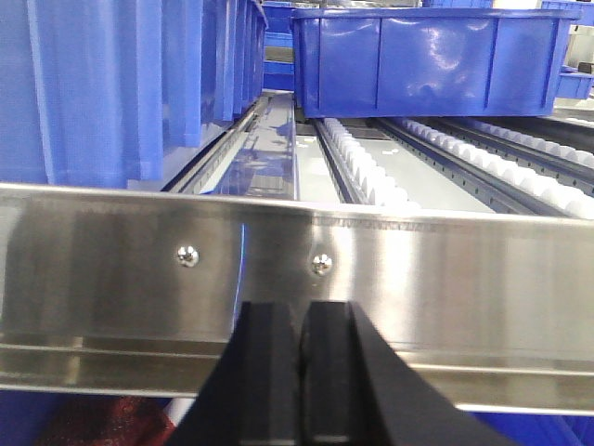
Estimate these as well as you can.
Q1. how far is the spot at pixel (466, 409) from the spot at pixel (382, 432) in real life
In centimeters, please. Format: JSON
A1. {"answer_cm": 15.8}

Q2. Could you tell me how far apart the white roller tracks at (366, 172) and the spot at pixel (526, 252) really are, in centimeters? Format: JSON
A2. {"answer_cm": 20.8}

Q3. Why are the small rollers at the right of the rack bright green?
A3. They're white, not green.

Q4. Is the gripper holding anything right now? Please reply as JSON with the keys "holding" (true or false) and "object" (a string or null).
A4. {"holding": false, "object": null}

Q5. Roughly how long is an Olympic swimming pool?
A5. 50 metres

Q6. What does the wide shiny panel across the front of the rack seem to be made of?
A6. Brushed metal, perhaps steel

